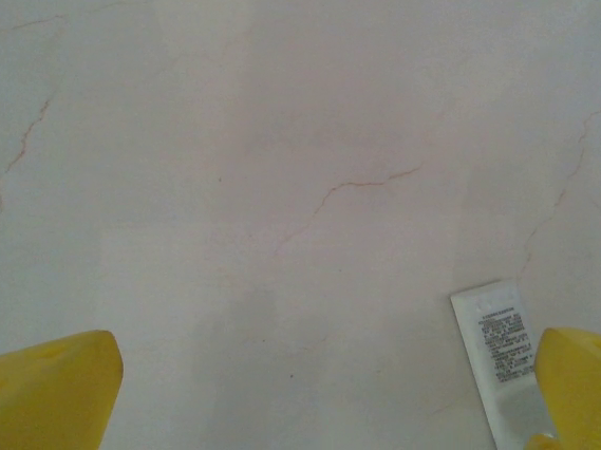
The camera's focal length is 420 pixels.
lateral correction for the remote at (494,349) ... Right.
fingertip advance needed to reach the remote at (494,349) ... 0.133 metres.
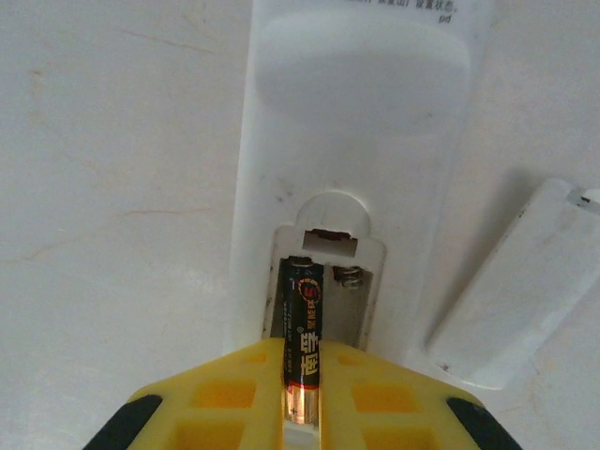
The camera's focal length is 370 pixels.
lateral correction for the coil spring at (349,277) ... Right.
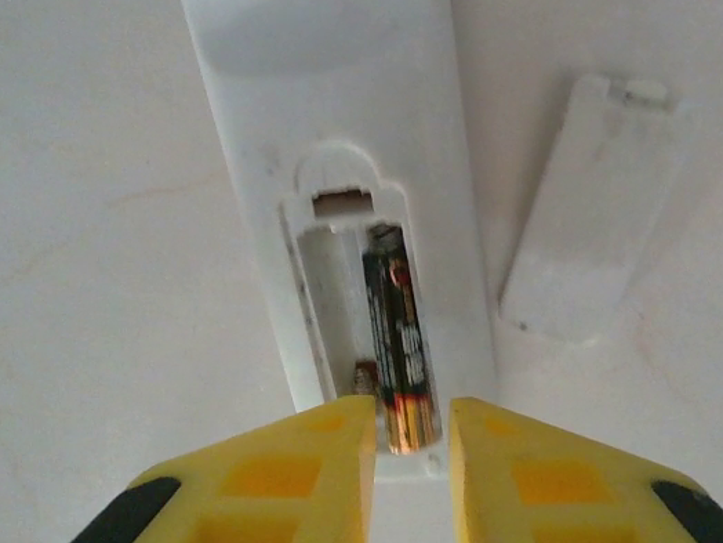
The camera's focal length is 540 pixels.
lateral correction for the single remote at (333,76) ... Left.
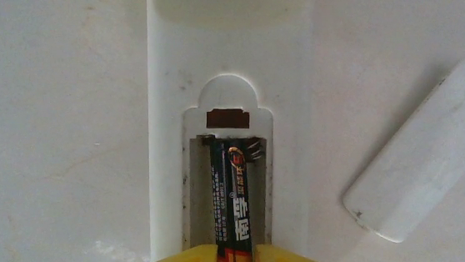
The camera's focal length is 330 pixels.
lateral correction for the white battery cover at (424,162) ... Right.
